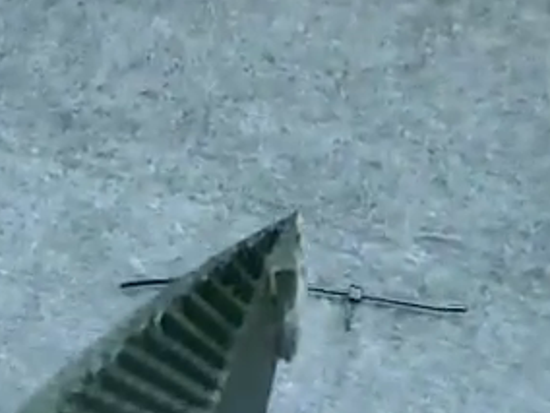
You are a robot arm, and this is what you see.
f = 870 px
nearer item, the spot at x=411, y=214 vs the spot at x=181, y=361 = spot at x=181, y=361
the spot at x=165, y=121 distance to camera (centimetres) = 29
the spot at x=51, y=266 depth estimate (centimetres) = 29
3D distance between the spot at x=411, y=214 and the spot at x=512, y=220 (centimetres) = 3
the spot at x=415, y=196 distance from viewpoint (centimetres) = 27
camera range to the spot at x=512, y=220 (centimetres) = 27
